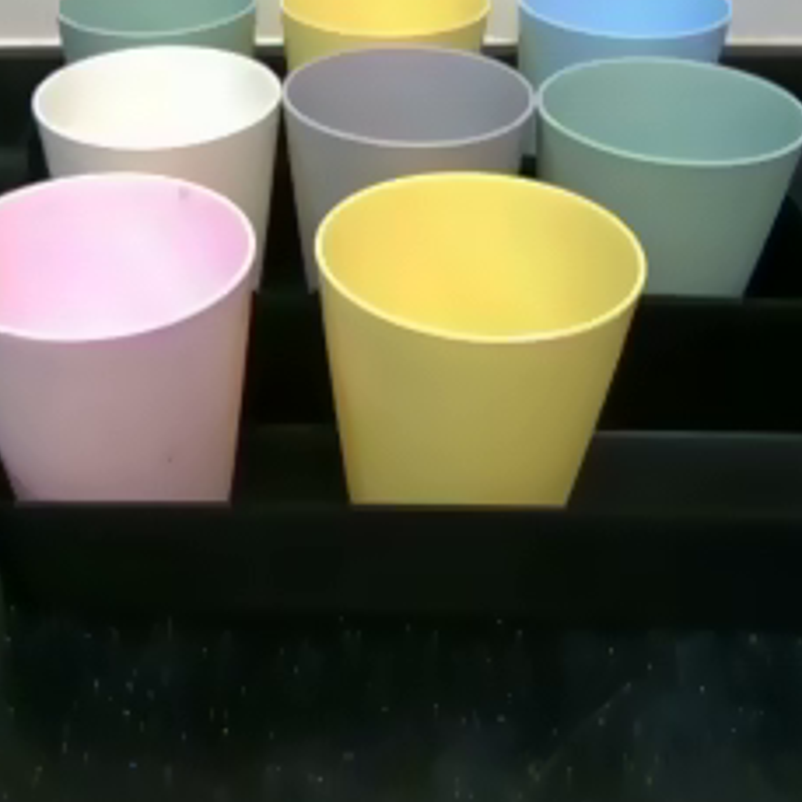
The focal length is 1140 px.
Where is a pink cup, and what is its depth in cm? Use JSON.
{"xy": [92, 271], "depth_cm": 30.3}
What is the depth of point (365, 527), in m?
0.263
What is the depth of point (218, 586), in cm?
27.9
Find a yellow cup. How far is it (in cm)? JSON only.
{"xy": [481, 267], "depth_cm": 30.2}
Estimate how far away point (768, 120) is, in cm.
34.2
